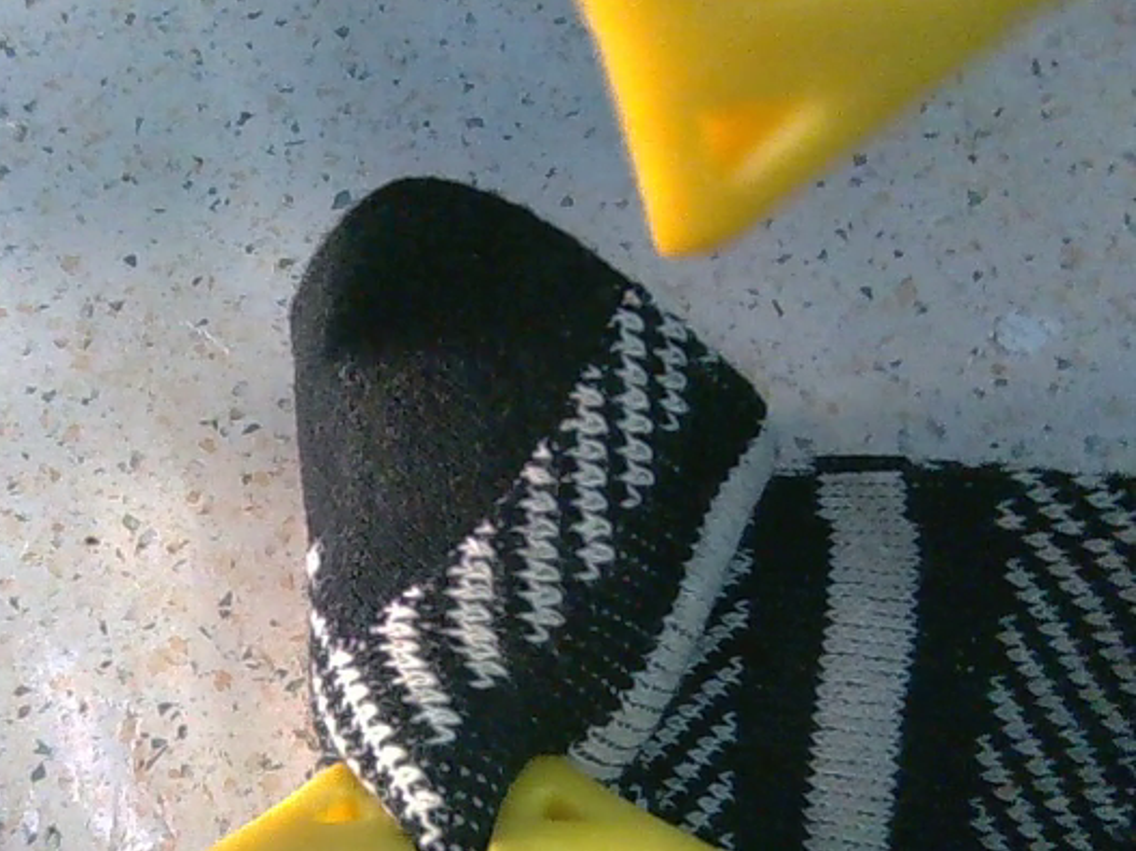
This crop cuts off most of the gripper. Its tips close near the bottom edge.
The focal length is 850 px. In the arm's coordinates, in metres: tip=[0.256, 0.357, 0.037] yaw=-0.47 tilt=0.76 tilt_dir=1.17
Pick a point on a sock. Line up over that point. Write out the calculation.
Sock: pixel (893, 714)
Where the gripper would land: (474, 807)
Error right in the picture ~ 0.055 m
Error up in the picture ~ 0.012 m
Picture right, in the arm's axes = (cos(yaw), sin(yaw)) = (cos(-0.47), sin(-0.47)) = (0.892, -0.453)
Picture up, in the arm's axes = (-sin(yaw), cos(yaw)) = (0.453, 0.892)
Move = error right * picture right + error up * picture up = 0.055 * (0.892, -0.453) + 0.012 * (0.453, 0.892) = (0.054, -0.014) m
Goal = tip + move = (0.256, 0.357) + (0.054, -0.014) = (0.310, 0.343) m
Length of the move = sqrt(0.054**2 + (-0.014)**2) = 0.056 m
Lined up before the move (within 0.02 m)? 0.056 >= 0.02, so no
